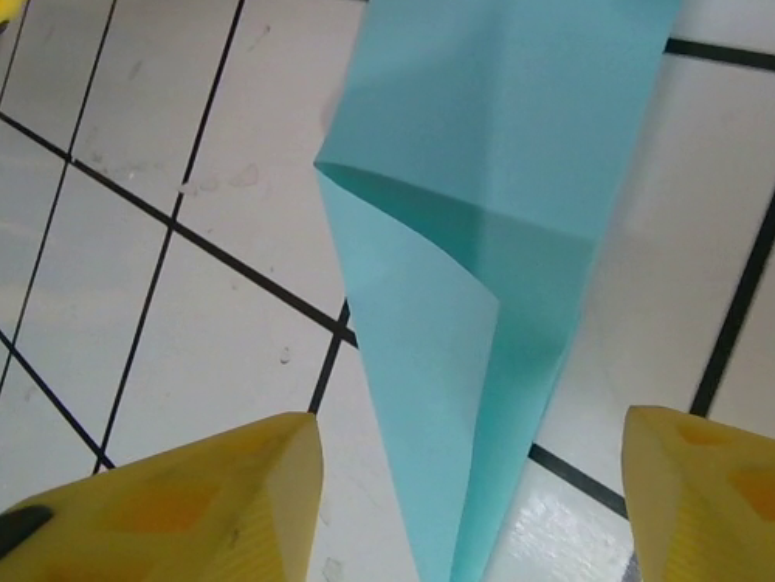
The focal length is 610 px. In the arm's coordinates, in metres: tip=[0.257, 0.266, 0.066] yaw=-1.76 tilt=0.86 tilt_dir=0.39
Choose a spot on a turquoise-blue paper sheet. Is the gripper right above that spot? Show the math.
Turquoise-blue paper sheet: pixel (475, 155)
Where the gripper would land: (600, 411)
Offset right in the picture ≈ -0.030 m
Offset up in the picture ≈ 0.066 m
Picture right, in the arm's axes = (cos(yaw), sin(yaw)) = (cos(-1.76), sin(-1.76)) = (-0.188, -0.982)
Picture up, in the arm's axes = (-sin(yaw), cos(yaw)) = (0.982, -0.188)
Move = offset right × picture right + offset up × picture up = -0.030 × (-0.188, -0.982) + 0.066 × (0.982, -0.188) = (0.070, 0.017) m
Target = tip + move = (0.257, 0.266) + (0.070, 0.017) = (0.327, 0.283) m
Distance to move = √(0.070² + 0.017²) = 0.072 m
Lined up (within 0.02 m)? 0.072 ≥ 0.02, so no
